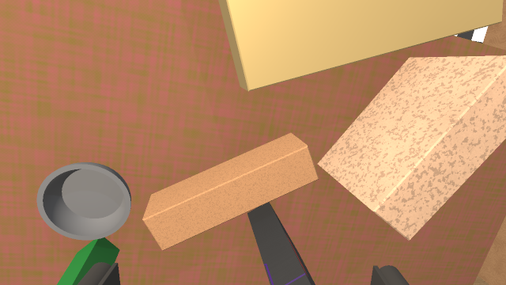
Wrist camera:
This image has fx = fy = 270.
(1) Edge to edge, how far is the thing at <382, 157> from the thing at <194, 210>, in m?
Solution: 0.015
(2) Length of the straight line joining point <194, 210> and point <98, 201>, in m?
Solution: 0.077
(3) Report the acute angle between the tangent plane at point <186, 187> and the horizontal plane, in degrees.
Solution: 90
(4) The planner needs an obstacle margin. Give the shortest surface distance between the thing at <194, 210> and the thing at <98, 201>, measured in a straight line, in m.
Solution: 0.011
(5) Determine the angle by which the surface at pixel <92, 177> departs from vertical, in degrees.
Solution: 90
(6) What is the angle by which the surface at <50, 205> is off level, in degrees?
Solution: 74
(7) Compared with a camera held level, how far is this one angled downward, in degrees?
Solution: 70
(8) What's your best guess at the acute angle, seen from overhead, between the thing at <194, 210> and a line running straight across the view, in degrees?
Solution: 22
